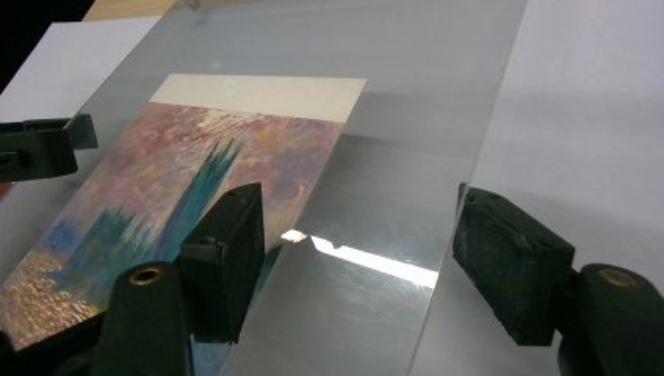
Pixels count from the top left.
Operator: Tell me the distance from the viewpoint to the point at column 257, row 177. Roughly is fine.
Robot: Its depth is about 13 cm.
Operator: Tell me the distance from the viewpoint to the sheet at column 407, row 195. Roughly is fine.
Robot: Its depth is about 12 cm.
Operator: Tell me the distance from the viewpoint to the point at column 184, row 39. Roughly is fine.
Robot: Its depth is about 26 cm.
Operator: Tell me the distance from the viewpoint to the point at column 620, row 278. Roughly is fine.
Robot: Its depth is about 6 cm.
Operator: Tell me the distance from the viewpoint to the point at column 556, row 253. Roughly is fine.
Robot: Its depth is about 6 cm.
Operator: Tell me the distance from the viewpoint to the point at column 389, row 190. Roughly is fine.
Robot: Its depth is about 13 cm.
